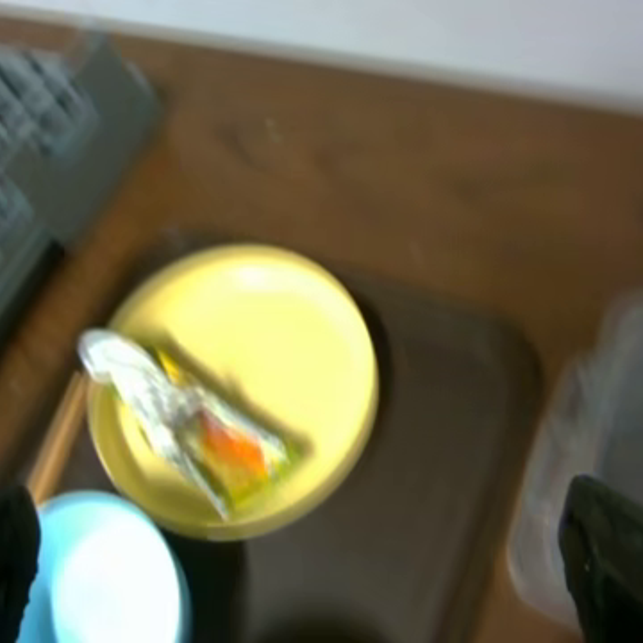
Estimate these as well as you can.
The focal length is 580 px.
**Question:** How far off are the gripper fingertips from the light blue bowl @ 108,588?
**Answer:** 29.4 centimeters

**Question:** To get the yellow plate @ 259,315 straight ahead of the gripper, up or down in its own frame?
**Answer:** Down

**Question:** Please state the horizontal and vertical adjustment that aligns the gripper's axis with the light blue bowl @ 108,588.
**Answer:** 10.7 centimeters left; 21.4 centimeters down

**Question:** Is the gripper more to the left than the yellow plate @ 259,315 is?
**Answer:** No

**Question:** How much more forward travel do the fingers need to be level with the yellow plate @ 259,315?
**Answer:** 29.2 centimeters

